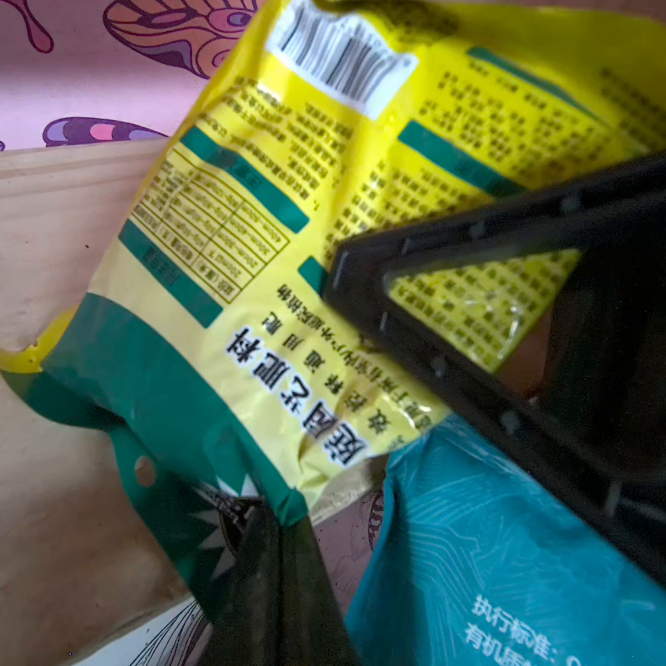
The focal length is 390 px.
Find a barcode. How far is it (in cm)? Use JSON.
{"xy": [331, 47], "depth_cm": 9.3}
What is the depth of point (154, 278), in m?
0.096
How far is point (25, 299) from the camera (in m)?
0.131
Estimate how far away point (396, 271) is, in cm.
8.5
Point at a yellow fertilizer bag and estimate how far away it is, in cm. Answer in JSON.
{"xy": [378, 112], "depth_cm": 9.0}
